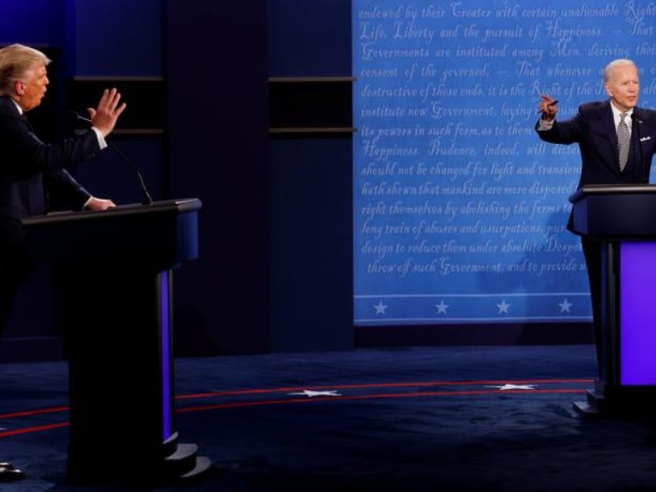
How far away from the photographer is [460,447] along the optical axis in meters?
10.5

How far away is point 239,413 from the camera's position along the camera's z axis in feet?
40.5

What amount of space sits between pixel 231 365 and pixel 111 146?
21.8ft

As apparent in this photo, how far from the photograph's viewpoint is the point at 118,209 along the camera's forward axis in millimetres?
8993

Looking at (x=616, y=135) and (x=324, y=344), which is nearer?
(x=616, y=135)

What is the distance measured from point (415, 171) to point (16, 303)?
8.63ft

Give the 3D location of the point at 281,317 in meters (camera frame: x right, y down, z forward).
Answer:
(-0.28, 0.43, 17.03)

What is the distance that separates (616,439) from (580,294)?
672cm

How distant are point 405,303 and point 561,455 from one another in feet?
24.1

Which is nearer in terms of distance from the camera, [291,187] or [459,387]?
[459,387]

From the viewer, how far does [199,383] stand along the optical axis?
14477 millimetres

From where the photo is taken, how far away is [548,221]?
17.4 m

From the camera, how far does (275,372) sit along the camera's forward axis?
15297mm

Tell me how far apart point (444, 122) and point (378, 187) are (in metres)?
0.57

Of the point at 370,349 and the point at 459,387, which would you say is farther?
the point at 370,349

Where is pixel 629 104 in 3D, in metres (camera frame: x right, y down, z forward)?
(1.39, -0.65, 12.94)

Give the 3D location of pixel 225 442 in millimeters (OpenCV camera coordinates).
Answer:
(-393, 758, 10805)

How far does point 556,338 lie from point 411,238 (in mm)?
1096

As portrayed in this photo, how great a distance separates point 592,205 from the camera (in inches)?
463

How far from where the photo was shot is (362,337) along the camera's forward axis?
17.4m

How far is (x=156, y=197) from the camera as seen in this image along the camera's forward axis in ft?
54.7
